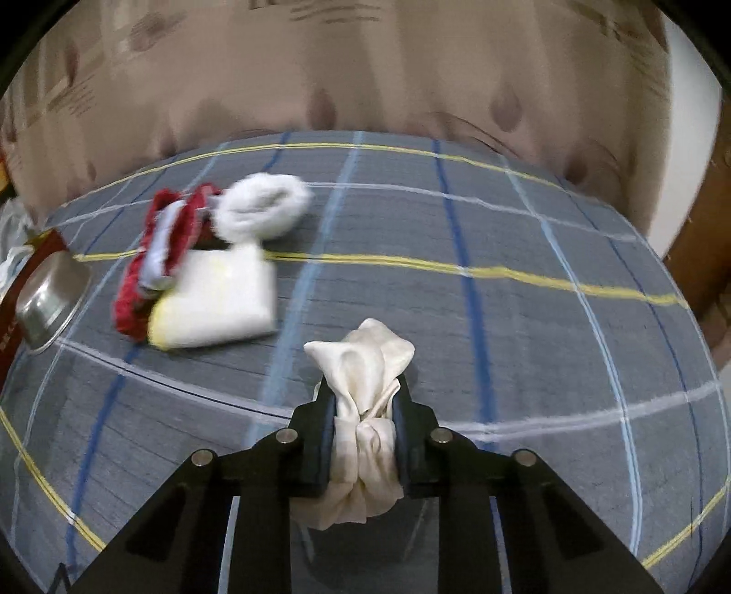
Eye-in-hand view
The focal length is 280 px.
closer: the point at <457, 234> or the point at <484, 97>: the point at <457, 234>
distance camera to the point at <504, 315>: 160 mm
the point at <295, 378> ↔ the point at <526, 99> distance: 457 mm
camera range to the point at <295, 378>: 133 mm
